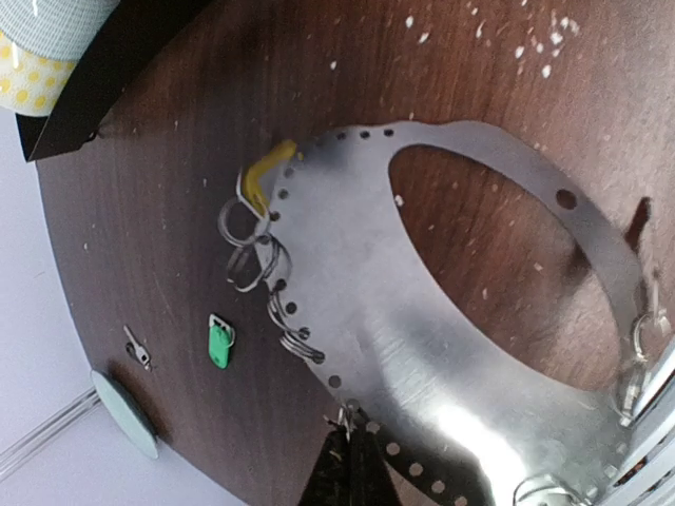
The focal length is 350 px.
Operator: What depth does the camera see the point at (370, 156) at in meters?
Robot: The point at (370, 156) sits about 0.149 m away.
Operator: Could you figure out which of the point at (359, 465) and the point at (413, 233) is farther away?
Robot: That's the point at (413, 233).
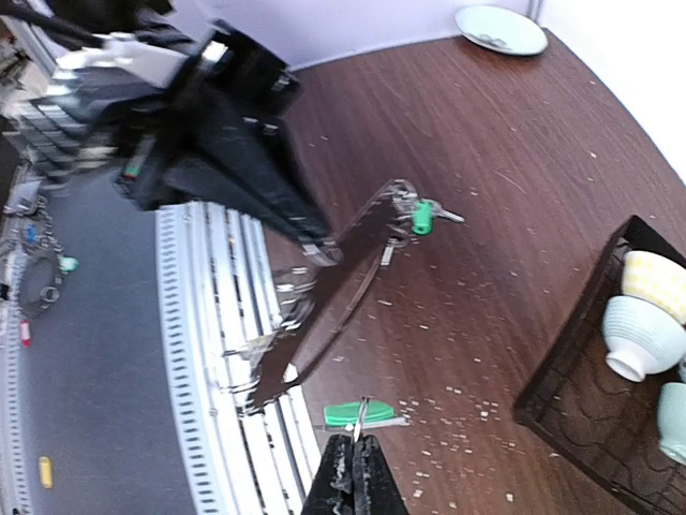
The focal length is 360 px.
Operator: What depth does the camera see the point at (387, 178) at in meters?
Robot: The point at (387, 178) sits about 0.490 m away.
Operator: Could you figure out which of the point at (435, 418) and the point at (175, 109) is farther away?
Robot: That's the point at (435, 418).
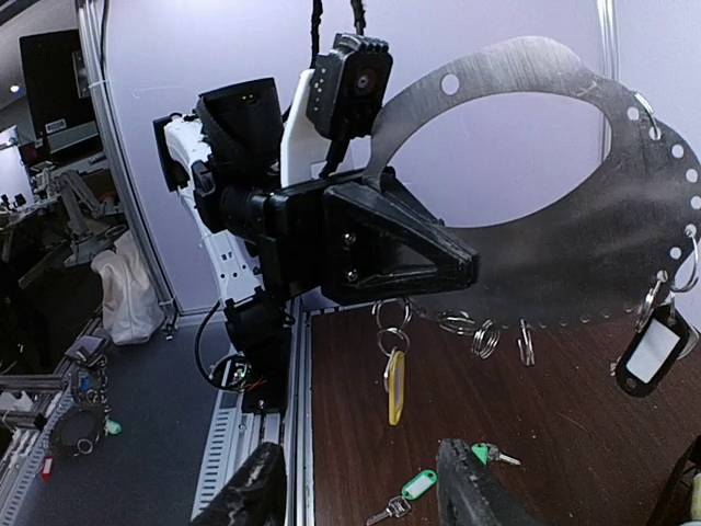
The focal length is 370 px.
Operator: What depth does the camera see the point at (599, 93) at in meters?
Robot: The point at (599, 93) sits about 0.099 m away.
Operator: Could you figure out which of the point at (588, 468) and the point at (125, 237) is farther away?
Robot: That's the point at (125, 237).
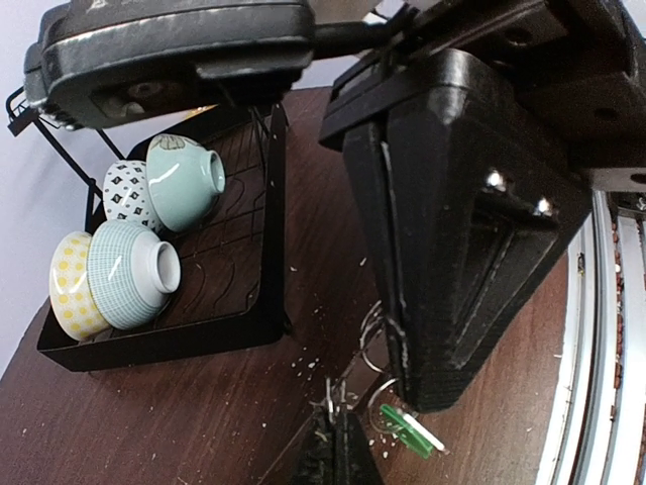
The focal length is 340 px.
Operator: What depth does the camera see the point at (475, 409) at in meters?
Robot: The point at (475, 409) sits about 0.200 m away.
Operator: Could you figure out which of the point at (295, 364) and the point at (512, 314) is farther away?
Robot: That's the point at (295, 364).
